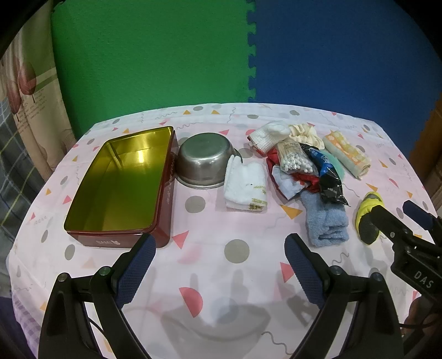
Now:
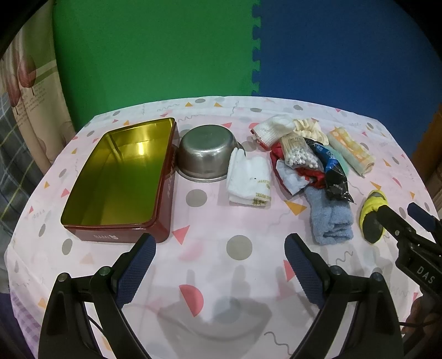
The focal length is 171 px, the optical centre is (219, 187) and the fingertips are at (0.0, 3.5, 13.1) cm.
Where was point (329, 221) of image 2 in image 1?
[323, 224]
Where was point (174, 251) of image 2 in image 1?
[174, 255]
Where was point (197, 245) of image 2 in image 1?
[196, 249]
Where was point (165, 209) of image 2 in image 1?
[164, 215]
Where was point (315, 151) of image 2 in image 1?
[310, 156]
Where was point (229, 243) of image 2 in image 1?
[227, 247]
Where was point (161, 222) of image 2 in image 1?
[161, 228]
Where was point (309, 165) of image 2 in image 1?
[304, 170]
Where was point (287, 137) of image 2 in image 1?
[282, 143]
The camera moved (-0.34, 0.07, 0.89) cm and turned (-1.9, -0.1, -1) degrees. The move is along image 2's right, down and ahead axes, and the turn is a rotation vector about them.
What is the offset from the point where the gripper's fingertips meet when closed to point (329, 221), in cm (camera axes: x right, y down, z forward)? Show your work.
In image 1: (323, 224)
Lens distortion: too large to triangulate
Depth by eye ≈ 17.2 cm
Right of the camera ≈ 13.2 cm
Down from the camera ≈ 4.2 cm
From the fingertips = (right, down, depth) − fingertips = (13.2, 4.2, 17.2) − (0.0, 3.5, 13.1) = (13.2, 0.7, 4.1) cm
If I closed now, would that point be between the fingertips? no
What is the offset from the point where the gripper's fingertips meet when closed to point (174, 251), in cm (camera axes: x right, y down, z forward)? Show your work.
In image 1: (174, 255)
Lens distortion: small
Without the rotation = (174, 255) rotated by (1.9, 0.1, 1) degrees = (174, 248)
Parallax in y = 248 − 251 = -3 px, too small to triangulate
Depth by eye ≈ 19.6 cm
Right of the camera ≈ -5.6 cm
Down from the camera ≈ 8.0 cm
From the fingertips = (right, down, depth) − fingertips = (-5.6, 8.0, 19.6) − (0.0, 3.5, 13.1) = (-5.6, 4.5, 6.5) cm
If I closed now, would that point be between the fingertips? no
